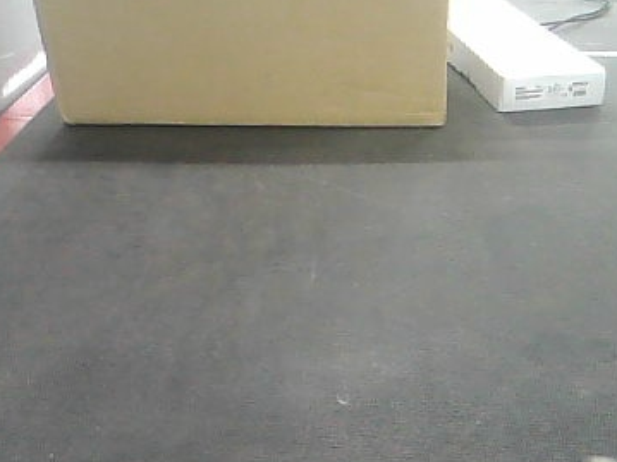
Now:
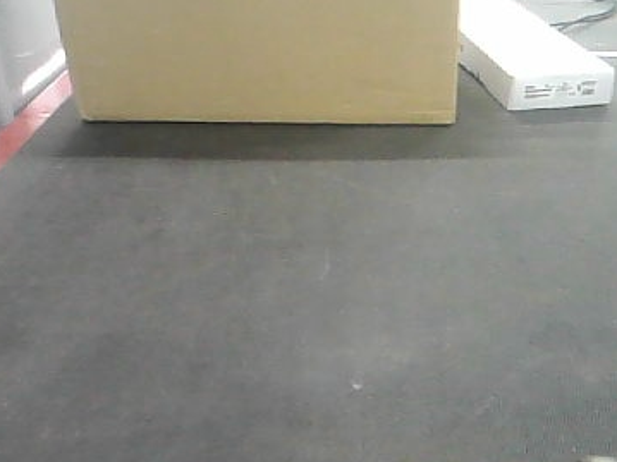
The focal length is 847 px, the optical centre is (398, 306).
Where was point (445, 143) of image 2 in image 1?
[435, 145]
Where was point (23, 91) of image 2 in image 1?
[4, 94]
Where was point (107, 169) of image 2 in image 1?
[88, 174]
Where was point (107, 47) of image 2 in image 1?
[88, 48]
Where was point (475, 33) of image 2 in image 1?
[464, 33]
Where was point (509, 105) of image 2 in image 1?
[500, 106]
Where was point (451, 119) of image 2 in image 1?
[440, 121]
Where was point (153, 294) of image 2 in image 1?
[134, 306]
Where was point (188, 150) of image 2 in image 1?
[171, 154]
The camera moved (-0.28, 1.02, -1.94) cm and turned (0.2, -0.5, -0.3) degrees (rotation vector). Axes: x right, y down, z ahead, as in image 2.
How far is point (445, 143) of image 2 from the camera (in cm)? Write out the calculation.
In image 1: (435, 145)
Lens distortion: small
With the camera's turn undone = (435, 145) rotated by (-0.2, 0.5, 0.3) degrees = (443, 148)
Disparity in y = 148 − 143 = 5 px, too small to triangulate
Depth by eye ≈ 98.4 cm
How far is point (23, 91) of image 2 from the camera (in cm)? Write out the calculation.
In image 1: (4, 94)
Lens distortion: small
With the camera's turn undone = (4, 94) rotated by (-0.2, 0.5, 0.3) degrees = (14, 96)
Disparity in x = 14 − 23 = -9 px, too small to triangulate
Depth by eye ≈ 113.6 cm
